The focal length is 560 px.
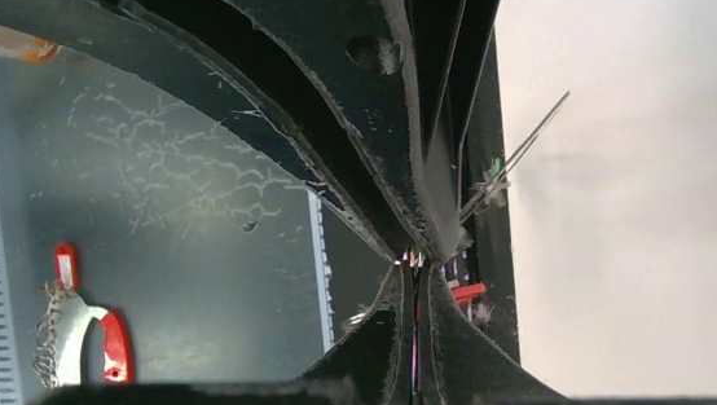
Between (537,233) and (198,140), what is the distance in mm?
301

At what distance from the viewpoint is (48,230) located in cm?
57.2

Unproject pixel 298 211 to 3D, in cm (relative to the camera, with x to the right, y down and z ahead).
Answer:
(-4.9, 0.8, 47.9)

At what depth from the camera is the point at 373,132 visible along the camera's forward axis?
9.5cm

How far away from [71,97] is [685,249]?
21.58 inches

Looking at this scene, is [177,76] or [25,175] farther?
[25,175]

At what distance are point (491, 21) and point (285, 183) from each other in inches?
14.38

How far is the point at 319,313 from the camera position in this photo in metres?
0.48

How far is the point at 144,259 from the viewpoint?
0.54 meters

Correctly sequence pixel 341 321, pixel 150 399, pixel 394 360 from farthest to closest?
1. pixel 341 321
2. pixel 394 360
3. pixel 150 399

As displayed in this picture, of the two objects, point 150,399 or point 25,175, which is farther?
point 25,175

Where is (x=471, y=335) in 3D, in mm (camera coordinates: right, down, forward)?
(19, 23, 93)

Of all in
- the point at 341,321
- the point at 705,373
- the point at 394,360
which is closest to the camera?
the point at 394,360

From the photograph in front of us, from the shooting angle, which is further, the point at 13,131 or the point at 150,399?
the point at 13,131

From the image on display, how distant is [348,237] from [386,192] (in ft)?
1.15

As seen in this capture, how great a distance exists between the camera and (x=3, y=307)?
0.60 m

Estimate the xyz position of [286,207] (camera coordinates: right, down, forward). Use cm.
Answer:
(-5.9, 0.5, 48.3)

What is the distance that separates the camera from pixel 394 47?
7.3 centimetres

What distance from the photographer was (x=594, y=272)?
40.5 cm

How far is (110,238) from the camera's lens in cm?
54.7

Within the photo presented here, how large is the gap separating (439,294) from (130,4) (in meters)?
0.08

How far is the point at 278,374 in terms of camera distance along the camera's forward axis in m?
0.49

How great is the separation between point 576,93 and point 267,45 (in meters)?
0.37
